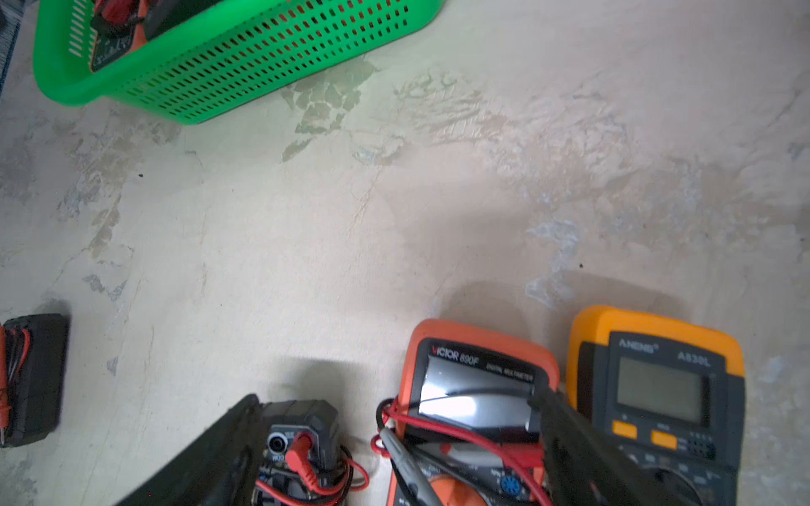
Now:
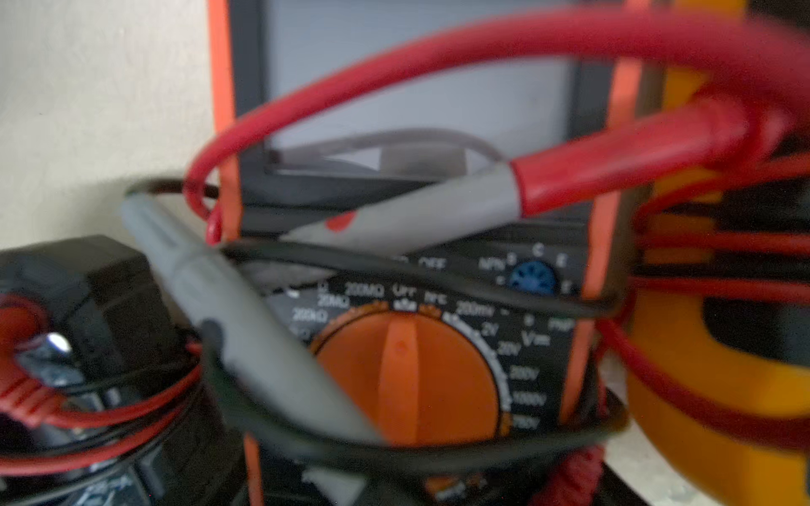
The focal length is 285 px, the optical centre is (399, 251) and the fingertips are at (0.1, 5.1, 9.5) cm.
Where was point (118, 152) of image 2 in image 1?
[324, 347]
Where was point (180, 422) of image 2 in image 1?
[341, 500]
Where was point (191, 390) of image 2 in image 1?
[345, 484]
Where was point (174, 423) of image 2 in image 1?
[340, 500]
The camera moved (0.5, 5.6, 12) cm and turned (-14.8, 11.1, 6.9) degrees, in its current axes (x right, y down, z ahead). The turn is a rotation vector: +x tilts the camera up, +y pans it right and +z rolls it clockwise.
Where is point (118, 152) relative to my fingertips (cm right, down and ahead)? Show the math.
Match in image 1: (324, 347)
Lens distortion: small
With the camera's turn undone = (324, 347) rotated by (14.8, -11.1, -6.9) degrees = (275, 285)
Disparity in x = 275 - 118 = 157 px
Pixels from centre = 275 - 399 = -124 px
Depth = (focal length * move right - pixels from centre * move ahead) / disparity = (285 * 0.5 - (-124) * 12) / 157 = (142.5 - (-1488)) / 157 = 1630.5 / 157 = 10.4 cm
Right of the camera ≈ -10.3 cm
Down from the camera ≈ -3.4 cm
Offset = (right, down, depth) - fingertips = (-10.3, -3.4, 10.4) - (0.1, 5.1, 9.5) = (-10.4, -8.5, 0.9) cm
Between the fingers? no
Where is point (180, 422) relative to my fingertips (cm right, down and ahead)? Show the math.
Match in image 1: (341, 500)
Lens distortion: small
With the camera's turn undone = (341, 500) rotated by (14.8, -11.1, -6.9) degrees = (319, 407)
Disparity in x = 319 - 180 = 139 px
Pixels from centre = 319 - 399 = -80 px
Depth = (focal length * move right - pixels from centre * move ahead) / disparity = (285 * 0.5 - (-80) * 12) / 139 = (142.5 - (-960)) / 139 = 1102.5 / 139 = 7.9 cm
Right of the camera ≈ -6.1 cm
Down from the camera ≈ 4.5 cm
Offset = (right, down, depth) - fingertips = (-6.1, 4.5, 7.9) - (0.1, 5.1, 9.5) = (-6.2, -0.6, -1.6) cm
Between the fingers? no
